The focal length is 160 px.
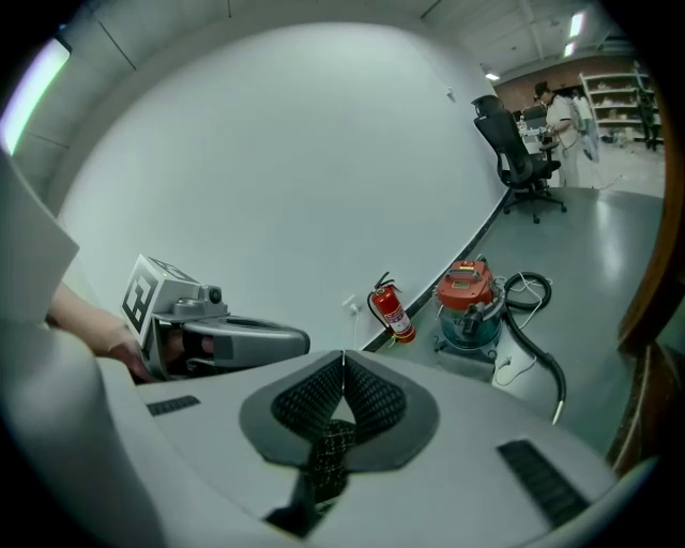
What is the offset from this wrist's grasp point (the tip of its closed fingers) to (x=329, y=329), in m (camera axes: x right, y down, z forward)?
(-0.066, 0.278, 0.779)

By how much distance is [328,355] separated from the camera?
3.83 inches

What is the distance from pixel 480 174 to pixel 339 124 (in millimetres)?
1376

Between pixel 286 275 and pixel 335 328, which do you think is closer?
pixel 286 275

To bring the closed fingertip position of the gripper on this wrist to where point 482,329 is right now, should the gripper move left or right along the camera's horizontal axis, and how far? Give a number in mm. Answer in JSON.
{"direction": "right", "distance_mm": 587}

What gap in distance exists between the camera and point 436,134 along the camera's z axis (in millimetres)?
858

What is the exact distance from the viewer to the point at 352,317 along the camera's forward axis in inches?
36.20

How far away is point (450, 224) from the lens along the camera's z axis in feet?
3.429

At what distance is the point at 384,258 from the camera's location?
0.909 m

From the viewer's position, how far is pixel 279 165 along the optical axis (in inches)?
24.91

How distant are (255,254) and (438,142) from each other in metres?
1.396

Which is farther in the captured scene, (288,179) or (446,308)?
(288,179)

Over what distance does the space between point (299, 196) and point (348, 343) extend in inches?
34.09

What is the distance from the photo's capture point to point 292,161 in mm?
647

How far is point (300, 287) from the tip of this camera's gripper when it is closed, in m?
0.707

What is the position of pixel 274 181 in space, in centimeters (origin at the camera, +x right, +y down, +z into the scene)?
(-30.4, -40.5, 64.3)

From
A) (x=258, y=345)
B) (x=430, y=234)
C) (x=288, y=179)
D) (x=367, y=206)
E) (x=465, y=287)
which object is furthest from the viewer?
(x=430, y=234)

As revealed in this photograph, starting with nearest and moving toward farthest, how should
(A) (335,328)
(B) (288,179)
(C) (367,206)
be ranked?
1. (B) (288,179)
2. (C) (367,206)
3. (A) (335,328)

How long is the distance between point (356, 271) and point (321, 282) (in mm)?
199

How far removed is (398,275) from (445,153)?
99.4 cm

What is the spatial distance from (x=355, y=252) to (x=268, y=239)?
0.439 meters

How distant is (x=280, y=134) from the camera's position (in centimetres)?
59.6

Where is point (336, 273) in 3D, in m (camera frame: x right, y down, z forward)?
(-0.028, 0.013, 0.833)

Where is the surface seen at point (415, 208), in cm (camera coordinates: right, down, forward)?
(45.8, -39.0, 91.3)

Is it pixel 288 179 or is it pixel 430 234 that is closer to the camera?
pixel 288 179

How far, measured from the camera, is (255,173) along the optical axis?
1.993 feet

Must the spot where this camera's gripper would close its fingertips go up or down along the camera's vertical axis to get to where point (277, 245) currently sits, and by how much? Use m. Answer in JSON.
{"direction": "up", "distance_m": 0.170}
